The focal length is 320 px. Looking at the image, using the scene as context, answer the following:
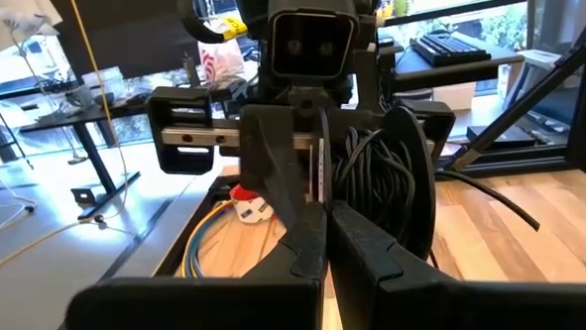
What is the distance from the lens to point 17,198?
3.074m

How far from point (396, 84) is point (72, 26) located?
3.424m

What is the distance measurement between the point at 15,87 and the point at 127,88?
1.902 metres

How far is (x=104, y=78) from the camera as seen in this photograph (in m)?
2.452

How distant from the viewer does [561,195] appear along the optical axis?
0.537m

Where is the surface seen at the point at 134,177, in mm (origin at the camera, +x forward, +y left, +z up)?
(3127, 1565, -127)

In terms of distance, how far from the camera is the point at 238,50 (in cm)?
209.9

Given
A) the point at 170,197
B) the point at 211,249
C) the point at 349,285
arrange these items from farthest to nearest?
the point at 170,197 > the point at 211,249 > the point at 349,285

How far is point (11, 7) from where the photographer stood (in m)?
2.994

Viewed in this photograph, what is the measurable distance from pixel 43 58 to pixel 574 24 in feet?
13.865

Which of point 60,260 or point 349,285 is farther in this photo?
point 60,260

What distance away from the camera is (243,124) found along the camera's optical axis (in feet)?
0.594

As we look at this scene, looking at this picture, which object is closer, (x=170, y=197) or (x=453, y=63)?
(x=453, y=63)

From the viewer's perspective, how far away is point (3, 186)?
3454 mm

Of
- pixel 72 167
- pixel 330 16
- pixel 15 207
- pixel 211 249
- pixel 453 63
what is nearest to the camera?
pixel 330 16

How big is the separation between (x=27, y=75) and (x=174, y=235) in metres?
2.623

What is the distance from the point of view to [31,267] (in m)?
2.072

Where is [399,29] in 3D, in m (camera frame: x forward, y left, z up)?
(3.063, -1.014, 1.301)

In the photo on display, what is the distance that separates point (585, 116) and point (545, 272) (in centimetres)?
31.3

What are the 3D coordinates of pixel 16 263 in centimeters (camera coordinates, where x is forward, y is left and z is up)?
(214.9, 189.5, -67.2)

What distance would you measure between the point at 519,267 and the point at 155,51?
3361 millimetres

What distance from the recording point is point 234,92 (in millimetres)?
1954
